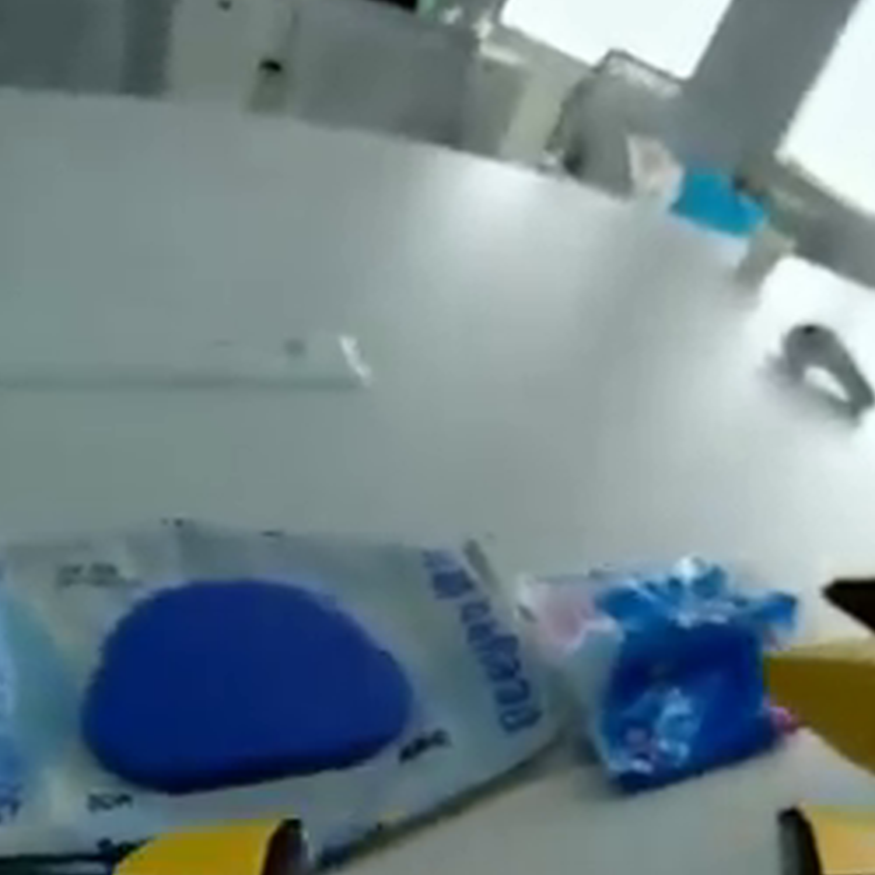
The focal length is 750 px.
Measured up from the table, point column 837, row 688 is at 13.0cm.
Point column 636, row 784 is 0.0cm above the table.
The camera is 22.0cm above the table.
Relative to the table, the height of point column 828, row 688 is 12.8cm.
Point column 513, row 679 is 1.9cm above the table.
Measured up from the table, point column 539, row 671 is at 2.4cm.
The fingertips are 11.1cm off the table.
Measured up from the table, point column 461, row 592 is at 1.9cm.
